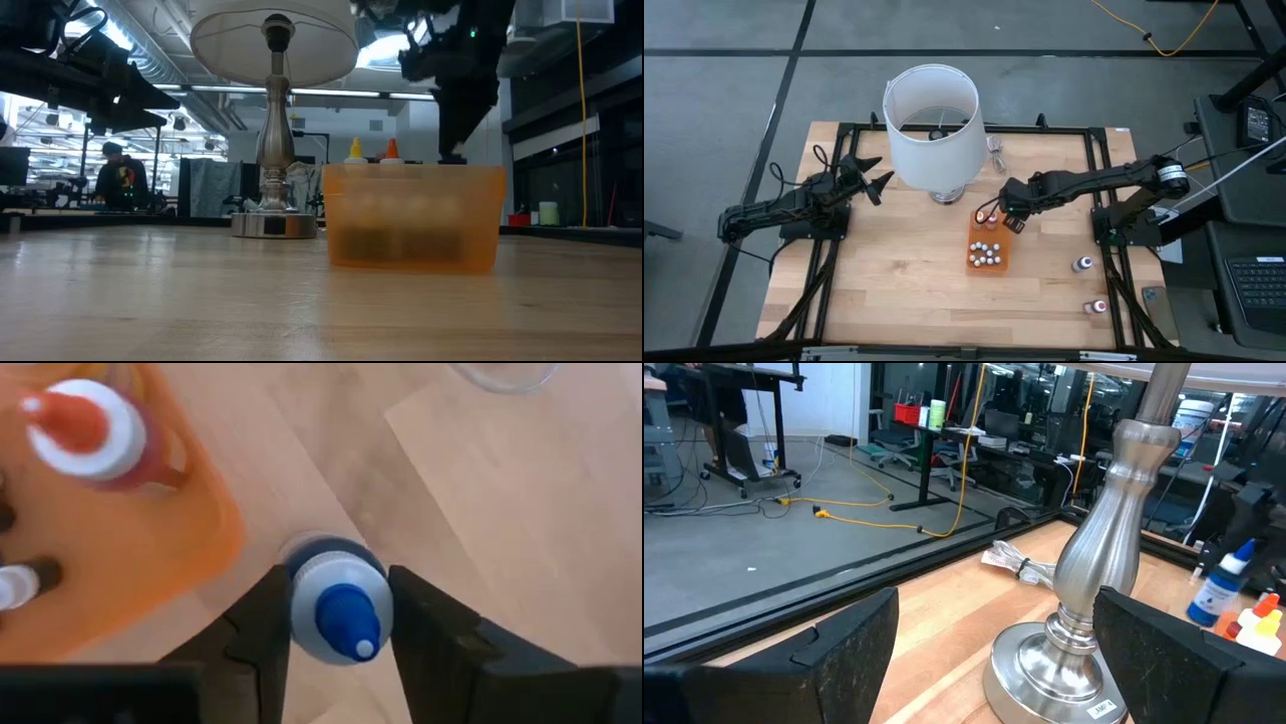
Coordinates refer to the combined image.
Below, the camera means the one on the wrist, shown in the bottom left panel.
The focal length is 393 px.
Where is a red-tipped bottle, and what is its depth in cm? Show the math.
Position in the image: (91, 428)
Opposite edges: (87, 481), (121, 395)
Apparent size = sqrt((121 - 87)^2 + (481 - 395)^2) = 92 px
True size ≈ 2.6 cm
Depth = focal length * true size / apparent size = 393 * 2.6 / 92 = 11.1 cm
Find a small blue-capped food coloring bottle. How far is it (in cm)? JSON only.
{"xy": [337, 603], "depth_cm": 8.8}
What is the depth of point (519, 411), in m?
0.231
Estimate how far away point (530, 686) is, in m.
0.048
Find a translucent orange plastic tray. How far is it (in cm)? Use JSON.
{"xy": [103, 537], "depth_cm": 20.2}
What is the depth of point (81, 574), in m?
0.202
